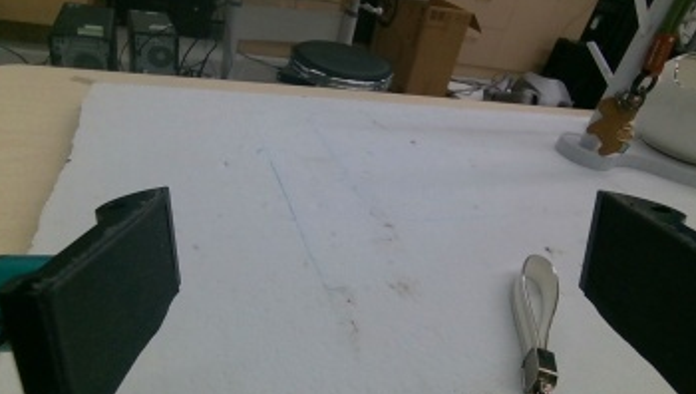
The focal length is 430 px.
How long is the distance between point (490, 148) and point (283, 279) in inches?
11.38

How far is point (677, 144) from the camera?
0.48 m

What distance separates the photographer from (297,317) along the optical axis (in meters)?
0.21

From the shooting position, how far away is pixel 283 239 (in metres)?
0.25

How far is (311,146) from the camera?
35.5cm

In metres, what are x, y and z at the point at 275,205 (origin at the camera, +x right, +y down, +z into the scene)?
(-0.046, 0.006, 0.275)

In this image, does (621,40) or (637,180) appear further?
(621,40)

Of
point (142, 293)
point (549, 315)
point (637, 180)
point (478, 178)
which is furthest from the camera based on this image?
point (637, 180)

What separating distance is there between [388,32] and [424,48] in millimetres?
333

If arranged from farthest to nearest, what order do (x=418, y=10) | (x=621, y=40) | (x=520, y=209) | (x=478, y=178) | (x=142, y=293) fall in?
(x=621, y=40) > (x=418, y=10) > (x=478, y=178) > (x=520, y=209) > (x=142, y=293)

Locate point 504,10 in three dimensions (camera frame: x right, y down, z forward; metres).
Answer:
(1.039, -1.242, 2.856)

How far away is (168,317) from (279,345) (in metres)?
0.05

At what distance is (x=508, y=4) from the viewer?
284.0cm

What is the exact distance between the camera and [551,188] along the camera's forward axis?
39.0 centimetres

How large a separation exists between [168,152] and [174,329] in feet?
0.50

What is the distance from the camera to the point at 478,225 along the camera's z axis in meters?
0.31

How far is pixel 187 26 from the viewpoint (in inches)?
91.83

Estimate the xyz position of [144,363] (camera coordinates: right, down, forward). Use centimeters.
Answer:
(-8.1, 6.6, 17.0)

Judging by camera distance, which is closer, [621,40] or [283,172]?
[283,172]

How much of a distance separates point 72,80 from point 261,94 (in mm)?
181

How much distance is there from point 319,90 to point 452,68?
2131 millimetres

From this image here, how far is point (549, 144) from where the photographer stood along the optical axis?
0.48 metres

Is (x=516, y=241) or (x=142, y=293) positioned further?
(x=516, y=241)
